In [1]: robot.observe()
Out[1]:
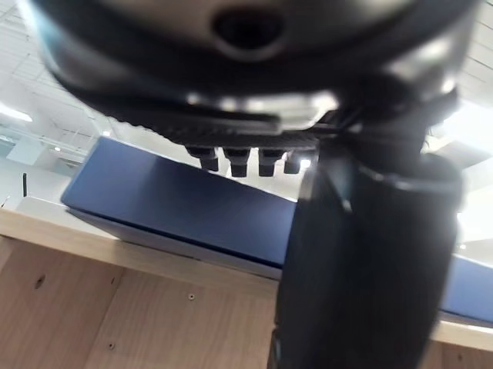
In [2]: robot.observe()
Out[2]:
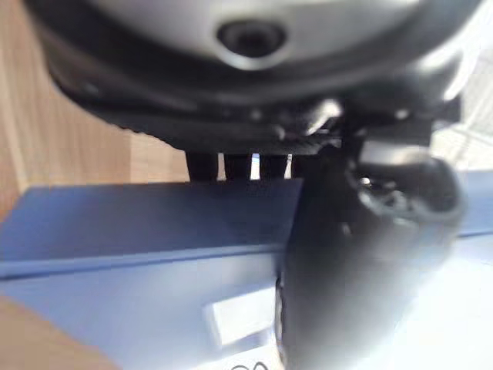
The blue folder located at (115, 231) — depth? about 8.7 centimetres
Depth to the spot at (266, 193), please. about 9.1 centimetres
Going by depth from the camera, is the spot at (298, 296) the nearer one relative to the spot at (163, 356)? yes
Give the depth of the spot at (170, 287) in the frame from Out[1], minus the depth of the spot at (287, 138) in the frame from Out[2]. 29.7 centimetres
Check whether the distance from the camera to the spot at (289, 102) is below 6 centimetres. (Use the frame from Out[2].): yes
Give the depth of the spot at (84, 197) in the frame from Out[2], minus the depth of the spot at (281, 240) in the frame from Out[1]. -2.1 centimetres
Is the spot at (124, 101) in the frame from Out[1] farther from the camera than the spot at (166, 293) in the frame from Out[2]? no
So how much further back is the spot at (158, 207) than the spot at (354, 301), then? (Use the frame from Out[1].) about 5.5 centimetres
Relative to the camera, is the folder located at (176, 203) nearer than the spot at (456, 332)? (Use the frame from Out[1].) yes
